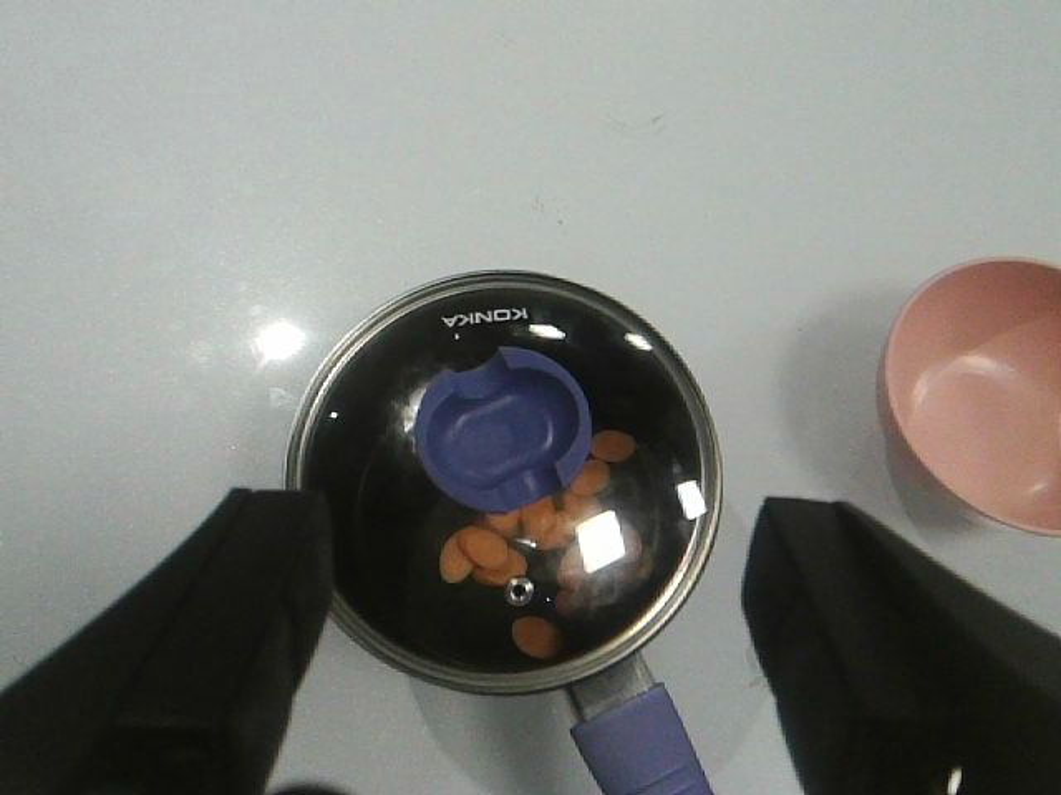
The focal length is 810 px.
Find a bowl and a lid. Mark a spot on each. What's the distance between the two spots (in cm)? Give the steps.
Bowl: pixel (970, 363), depth ≈ 41.9 cm
Lid: pixel (503, 438), depth ≈ 28.4 cm
Gap in the image plane ≈ 23.6 cm
Depth gap = 41.9 − 28.4 = 13.5 cm
Straight-line distance = √(gap in the image plane² + depth gap²) = √(23.6² + 13.5²) = 27.2 cm
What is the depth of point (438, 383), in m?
0.287
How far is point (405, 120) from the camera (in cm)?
49.3
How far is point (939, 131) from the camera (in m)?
0.492
